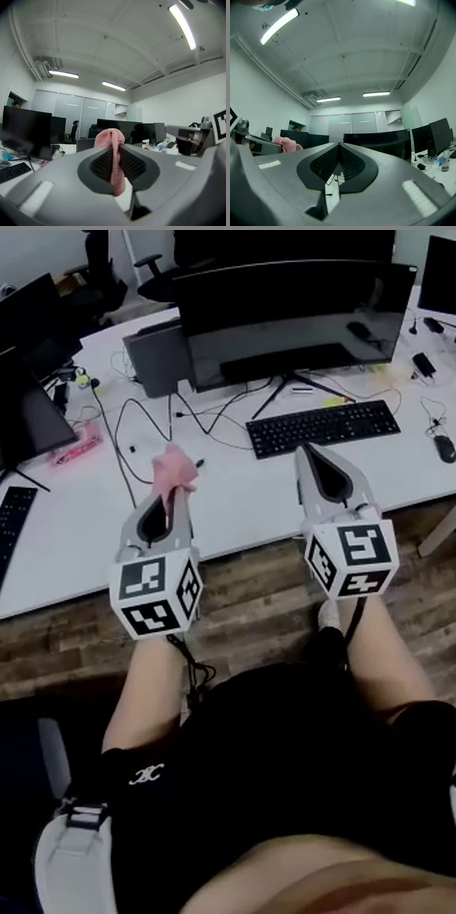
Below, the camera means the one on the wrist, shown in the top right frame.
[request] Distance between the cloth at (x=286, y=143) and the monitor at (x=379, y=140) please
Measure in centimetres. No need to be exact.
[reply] I'd say 59cm.
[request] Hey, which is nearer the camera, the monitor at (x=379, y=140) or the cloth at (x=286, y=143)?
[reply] Looks like the cloth.
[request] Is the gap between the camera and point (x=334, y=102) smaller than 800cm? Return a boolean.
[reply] true
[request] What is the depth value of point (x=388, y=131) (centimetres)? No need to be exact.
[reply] Roughly 265cm.
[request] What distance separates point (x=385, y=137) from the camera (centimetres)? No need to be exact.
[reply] Depth: 49cm.
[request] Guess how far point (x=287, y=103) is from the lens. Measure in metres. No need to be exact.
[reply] Around 2.43m.
